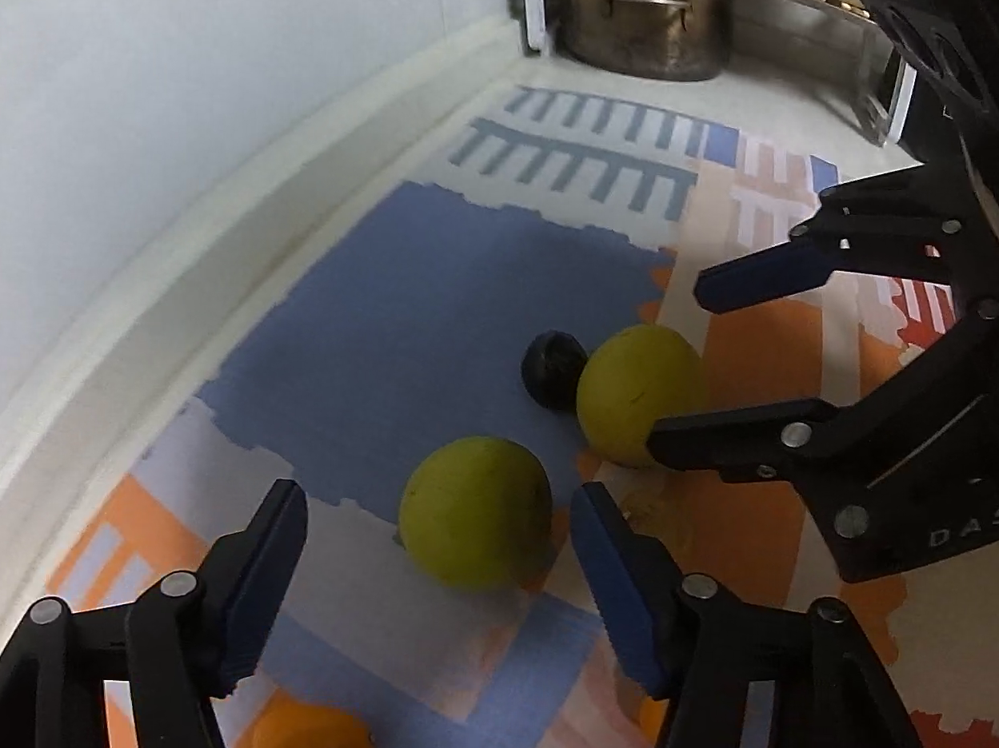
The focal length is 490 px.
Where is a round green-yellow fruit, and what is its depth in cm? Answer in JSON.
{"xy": [477, 512], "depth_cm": 12.8}
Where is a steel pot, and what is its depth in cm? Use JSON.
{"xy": [639, 25], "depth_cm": 34.4}
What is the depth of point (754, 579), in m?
0.134
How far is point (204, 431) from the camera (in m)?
0.208
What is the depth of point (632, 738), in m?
0.112
